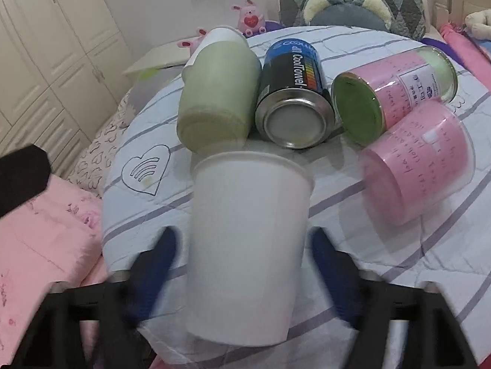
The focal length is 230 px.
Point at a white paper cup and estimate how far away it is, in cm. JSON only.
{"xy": [250, 215], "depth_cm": 9.9}
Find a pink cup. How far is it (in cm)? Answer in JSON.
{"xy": [422, 161], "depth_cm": 9.7}
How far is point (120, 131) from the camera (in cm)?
114.2
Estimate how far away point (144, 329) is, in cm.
12.6
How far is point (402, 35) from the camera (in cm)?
61.6
